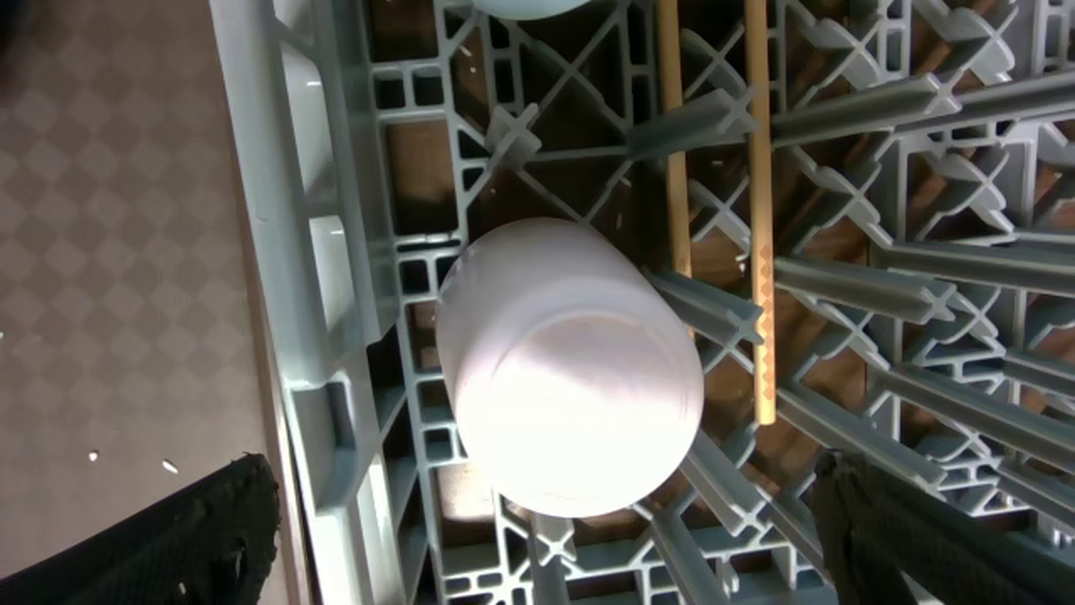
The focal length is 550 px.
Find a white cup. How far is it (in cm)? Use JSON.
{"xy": [568, 355], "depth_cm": 11.7}
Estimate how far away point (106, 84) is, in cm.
19.6
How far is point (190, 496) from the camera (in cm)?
7.4
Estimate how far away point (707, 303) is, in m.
0.149
